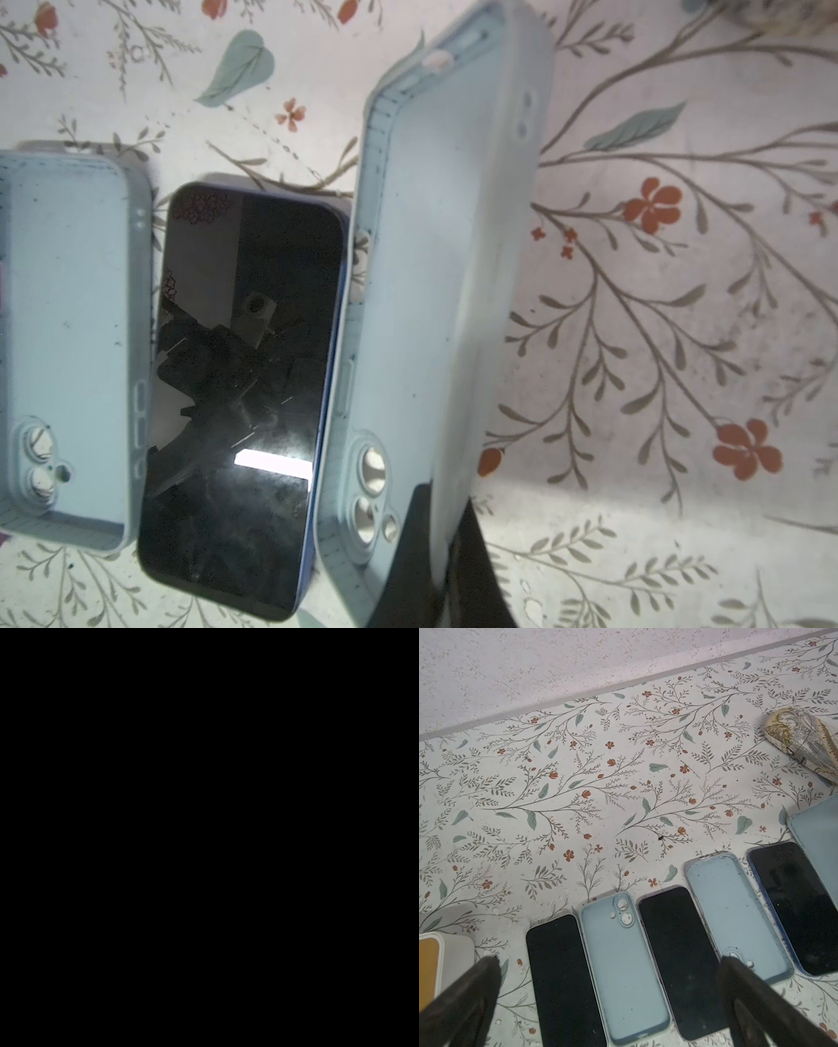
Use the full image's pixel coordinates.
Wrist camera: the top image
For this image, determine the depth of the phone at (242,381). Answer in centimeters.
14cm
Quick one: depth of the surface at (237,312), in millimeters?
138mm
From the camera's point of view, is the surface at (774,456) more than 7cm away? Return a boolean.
True
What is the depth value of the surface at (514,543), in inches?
5in
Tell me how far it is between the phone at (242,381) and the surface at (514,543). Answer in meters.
0.12m
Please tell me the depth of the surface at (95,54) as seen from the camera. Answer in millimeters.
147mm
